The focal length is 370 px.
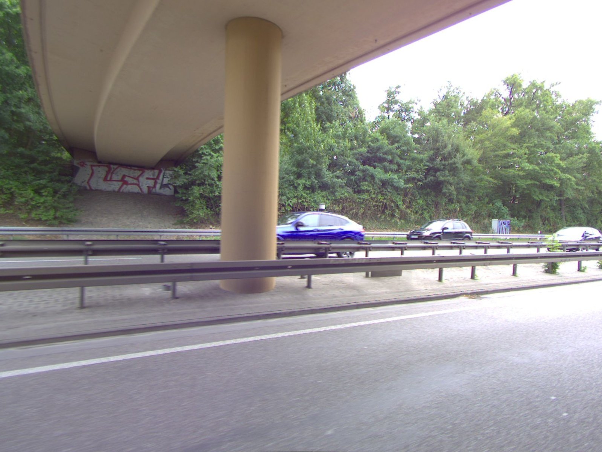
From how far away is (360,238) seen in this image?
10.6m

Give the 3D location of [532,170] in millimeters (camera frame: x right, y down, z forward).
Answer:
(25203, -5827, 40122)

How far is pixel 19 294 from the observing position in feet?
19.5

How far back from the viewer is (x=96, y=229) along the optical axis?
57.3 feet

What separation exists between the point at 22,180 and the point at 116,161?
675 centimetres

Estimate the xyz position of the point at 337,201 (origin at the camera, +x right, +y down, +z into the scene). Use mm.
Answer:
(2952, -1889, 29594)

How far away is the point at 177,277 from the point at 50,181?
59.3 ft

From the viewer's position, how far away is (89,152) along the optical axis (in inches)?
968

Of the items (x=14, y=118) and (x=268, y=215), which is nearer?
(x=268, y=215)

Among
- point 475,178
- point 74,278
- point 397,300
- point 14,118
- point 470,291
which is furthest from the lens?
point 475,178

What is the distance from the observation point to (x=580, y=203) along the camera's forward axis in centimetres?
5033

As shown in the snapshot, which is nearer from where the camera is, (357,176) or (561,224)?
(357,176)

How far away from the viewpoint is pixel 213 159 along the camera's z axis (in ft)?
74.8

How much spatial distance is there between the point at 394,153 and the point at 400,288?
81.5 feet

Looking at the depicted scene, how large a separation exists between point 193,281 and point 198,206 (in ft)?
62.1

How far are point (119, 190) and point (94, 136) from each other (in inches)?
284

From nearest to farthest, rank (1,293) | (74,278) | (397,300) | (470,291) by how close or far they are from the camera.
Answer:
(74,278) → (1,293) → (397,300) → (470,291)

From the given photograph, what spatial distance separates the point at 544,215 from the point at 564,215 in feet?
12.9

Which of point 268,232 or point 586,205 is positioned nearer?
point 268,232

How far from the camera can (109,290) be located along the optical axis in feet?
20.9

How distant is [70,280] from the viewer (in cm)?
519

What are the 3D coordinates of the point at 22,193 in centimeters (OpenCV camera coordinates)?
(-1420, -162, 1899)

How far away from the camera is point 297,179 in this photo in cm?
2756
